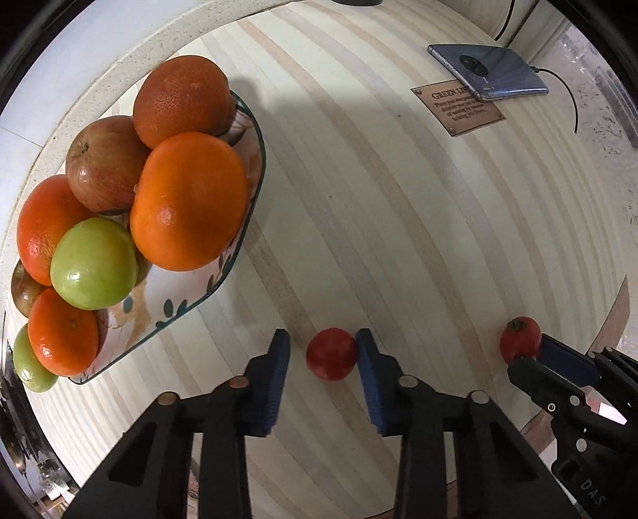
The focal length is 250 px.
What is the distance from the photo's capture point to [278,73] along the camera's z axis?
136mm

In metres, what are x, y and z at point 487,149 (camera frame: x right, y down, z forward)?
(0.116, -0.085, 0.125)

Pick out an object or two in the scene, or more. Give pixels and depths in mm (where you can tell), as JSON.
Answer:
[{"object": "small red tomato", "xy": [330, 353], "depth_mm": 111}, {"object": "patterned bowl", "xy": [223, 275]}, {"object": "phone", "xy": [488, 72]}, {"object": "brown sign plate", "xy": [458, 107], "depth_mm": 128}]

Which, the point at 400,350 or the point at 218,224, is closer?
the point at 218,224

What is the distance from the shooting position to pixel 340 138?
0.131m

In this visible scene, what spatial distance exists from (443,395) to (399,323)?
0.056 meters

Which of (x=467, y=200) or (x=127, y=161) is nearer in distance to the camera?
(x=127, y=161)

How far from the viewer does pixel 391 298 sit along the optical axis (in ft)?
0.410

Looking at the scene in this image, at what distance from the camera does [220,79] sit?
0.090 metres

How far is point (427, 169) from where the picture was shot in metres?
0.127

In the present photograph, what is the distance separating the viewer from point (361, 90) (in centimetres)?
13.2

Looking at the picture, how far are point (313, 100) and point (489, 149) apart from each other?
0.416ft

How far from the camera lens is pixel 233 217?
0.317 ft

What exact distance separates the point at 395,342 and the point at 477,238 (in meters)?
0.079

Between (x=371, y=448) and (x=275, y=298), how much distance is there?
11.1 cm

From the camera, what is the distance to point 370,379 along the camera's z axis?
0.289 ft

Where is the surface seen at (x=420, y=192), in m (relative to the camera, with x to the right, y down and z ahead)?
(0.057, -0.045, 0.127)
